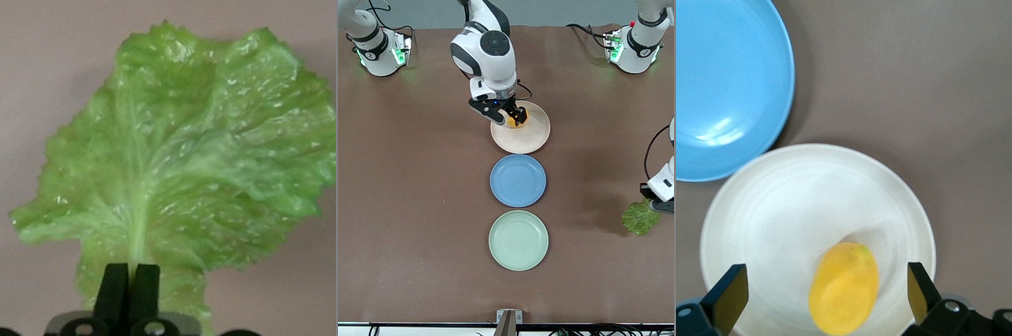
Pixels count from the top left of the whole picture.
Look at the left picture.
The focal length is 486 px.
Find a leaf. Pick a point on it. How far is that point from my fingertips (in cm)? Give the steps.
Where the fingertips would meet: at (131, 310), depth ≈ 16.4 cm
Leaf: at (189, 161), depth ≈ 17.6 cm
Ahead = object depth − fingertip depth = 17.6 − 16.4 = 1.2 cm
Right of the fingertips ≈ 2.0 cm
Down from the fingertips ≈ -5.0 cm
Distance = √(ahead² + right² + down²) = √(1.2² + 2.0² + (-5.0)²) = 5.5 cm
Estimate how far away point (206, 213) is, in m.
0.176
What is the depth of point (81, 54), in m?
0.283
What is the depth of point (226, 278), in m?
0.285
